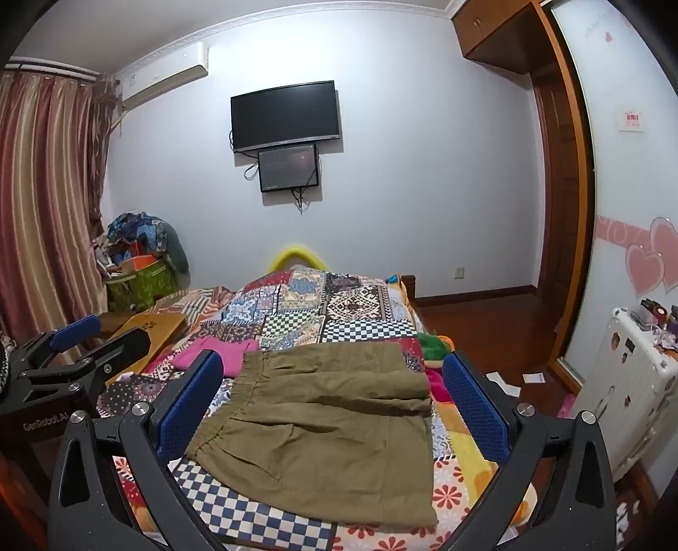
the spot at pixel [532, 189] distance from lens:
1.63 meters
the spot at pixel [484, 236] range from camera:
1.78 meters
point-to-point distance the spot at pixel [404, 199]–the spot at pixel [500, 323]:
1.12 meters
